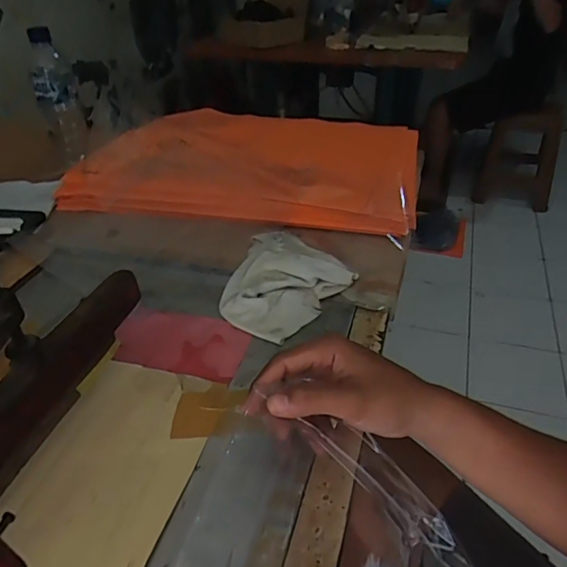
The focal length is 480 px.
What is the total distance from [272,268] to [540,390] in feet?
6.248

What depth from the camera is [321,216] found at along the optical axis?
64.8 cm

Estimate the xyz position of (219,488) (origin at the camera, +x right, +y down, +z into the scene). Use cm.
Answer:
(-4.8, 15.2, 35.4)

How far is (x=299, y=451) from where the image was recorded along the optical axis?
14.30 inches

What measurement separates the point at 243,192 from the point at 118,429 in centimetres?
37.9

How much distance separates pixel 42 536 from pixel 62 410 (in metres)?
0.088

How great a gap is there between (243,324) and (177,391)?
0.101 meters

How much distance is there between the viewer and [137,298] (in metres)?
0.444

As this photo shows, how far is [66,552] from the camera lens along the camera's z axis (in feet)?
1.056

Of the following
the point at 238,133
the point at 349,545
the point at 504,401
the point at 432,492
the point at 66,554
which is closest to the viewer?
the point at 66,554

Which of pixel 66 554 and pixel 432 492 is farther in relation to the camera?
pixel 432 492

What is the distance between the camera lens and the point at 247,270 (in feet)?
1.809

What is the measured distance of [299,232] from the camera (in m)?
0.656

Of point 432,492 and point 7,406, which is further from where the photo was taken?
point 432,492

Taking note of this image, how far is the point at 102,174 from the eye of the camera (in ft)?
2.450

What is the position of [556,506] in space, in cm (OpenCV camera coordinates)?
(21.7, 17.8, 38.1)

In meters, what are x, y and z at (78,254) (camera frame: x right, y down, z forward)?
(-0.273, -0.039, 0.639)

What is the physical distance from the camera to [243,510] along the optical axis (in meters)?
0.338

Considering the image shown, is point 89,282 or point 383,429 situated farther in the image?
point 89,282

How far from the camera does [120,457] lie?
1.262 ft

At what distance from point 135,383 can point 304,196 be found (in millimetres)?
344

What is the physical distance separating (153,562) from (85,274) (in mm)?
384

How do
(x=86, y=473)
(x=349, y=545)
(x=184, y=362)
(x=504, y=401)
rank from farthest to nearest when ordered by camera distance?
(x=504, y=401), (x=349, y=545), (x=184, y=362), (x=86, y=473)
